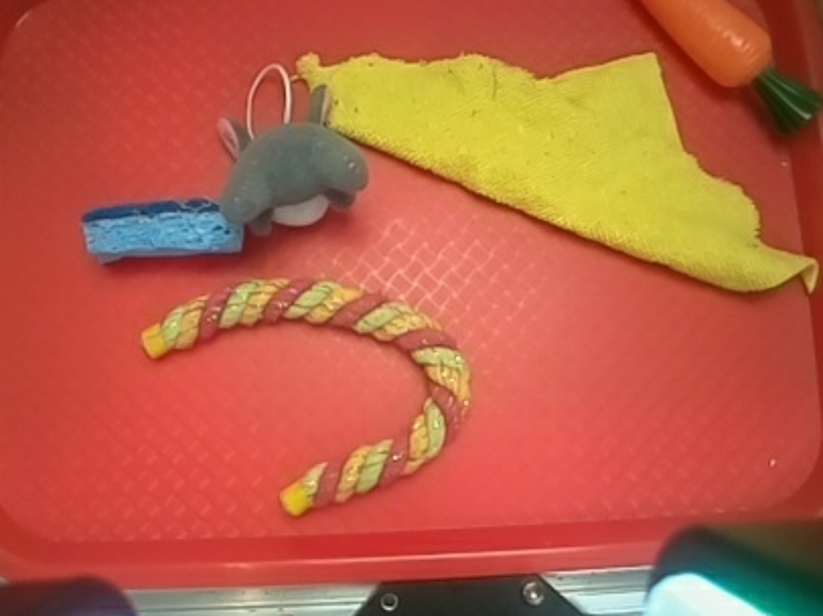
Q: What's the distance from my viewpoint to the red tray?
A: about 11.0 inches
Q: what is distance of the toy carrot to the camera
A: about 11.4 inches
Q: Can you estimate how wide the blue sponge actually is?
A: about 0.9 inches
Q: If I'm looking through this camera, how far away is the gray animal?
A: about 10.0 inches
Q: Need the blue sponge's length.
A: about 2.5 inches
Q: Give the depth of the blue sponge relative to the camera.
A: about 10.8 inches
